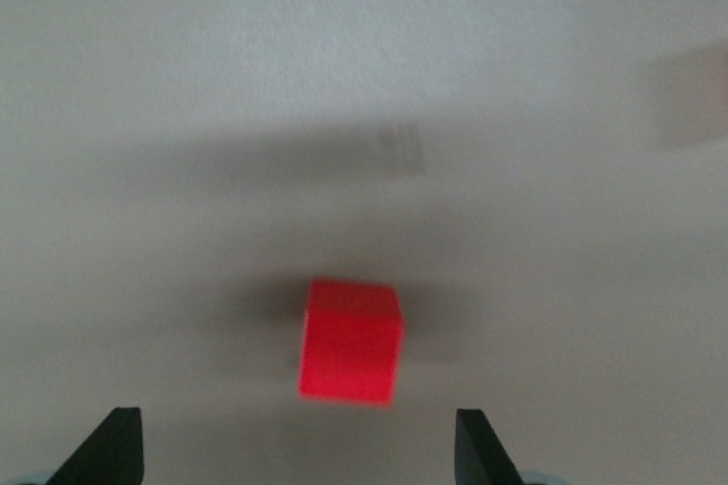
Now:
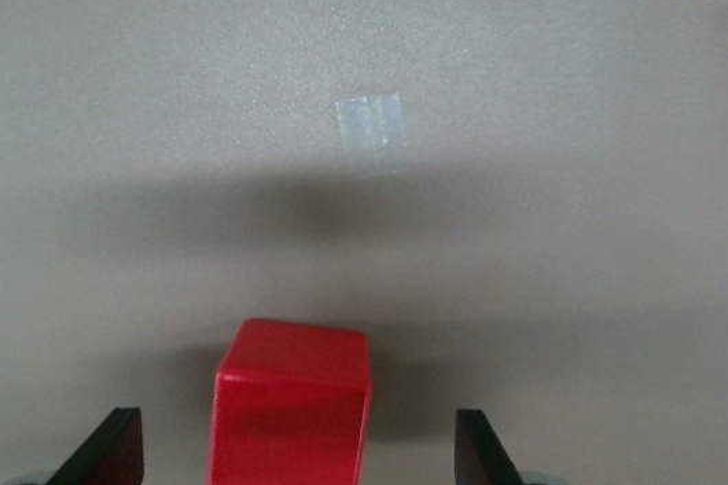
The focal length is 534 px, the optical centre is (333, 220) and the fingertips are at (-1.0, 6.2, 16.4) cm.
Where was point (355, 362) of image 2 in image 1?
[390, 303]
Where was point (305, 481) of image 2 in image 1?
[360, 378]
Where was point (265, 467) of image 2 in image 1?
[335, 368]
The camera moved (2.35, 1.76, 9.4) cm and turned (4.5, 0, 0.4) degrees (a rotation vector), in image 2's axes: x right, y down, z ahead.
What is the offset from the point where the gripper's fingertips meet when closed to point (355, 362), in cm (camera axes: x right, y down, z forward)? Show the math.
Same point in image 1: (390, 303)
Lens distortion: small
Without the rotation = (390, 303) rotated by (-4.5, 0, -0.4) degrees = (392, 346)
Disparity in x = 392 - 355 = 37 px
Pixels from centre = 392 - 333 = 59 px
Depth = (focal length * move right - pixels from centre * move ahead) / disparity = (534 * 2.35 - 59 * 9.4) / 37 = (1254.9 - 554.6) / 37 = 700.3 / 37 = 18.9 cm
Right of the camera = (x - centre x) * depth / focal length = (355 - 333) * 18.9 / 534 = 0.8 cm
Down from the camera = (y - centre y) * depth / focal length = (362 - 220) * 18.9 / 534 = 5.0 cm
From the fingertips = (right, down, depth) - fingertips = (0.8, 5.0, 18.9) - (-1.0, 6.2, 16.4) = (1.8, -1.2, 2.5) cm
Would the fingertips close on that exact spot? no
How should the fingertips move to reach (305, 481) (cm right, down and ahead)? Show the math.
Same point in image 1: (360, 378)
Lens distortion: small
Without the rotation = (360, 378) rotated by (-4.5, 0, -0.4) degrees = (362, 425)
Disparity in x = 362 - 305 = 57 px
Pixels from centre = 362 - 333 = 29 px
Depth = (focal length * move right - pixels from centre * move ahead) / disparity = (534 * 2.35 - 29 * 9.4) / 57 = (1254.9 - 272.6) / 57 = 982.3 / 57 = 17.2 cm
Right of the camera = (x - centre x) * depth / focal length = (305 - 333) * 17.2 / 534 = -0.9 cm
Down from the camera = (y - centre y) * depth / focal length = (481 - 220) * 17.2 / 534 = 8.4 cm
From the fingertips = (right, down, depth) - fingertips = (-0.9, 8.4, 17.2) - (-1.0, 6.2, 16.4) = (0.1, 2.2, 0.8) cm
Would the fingertips close on that exact spot? no
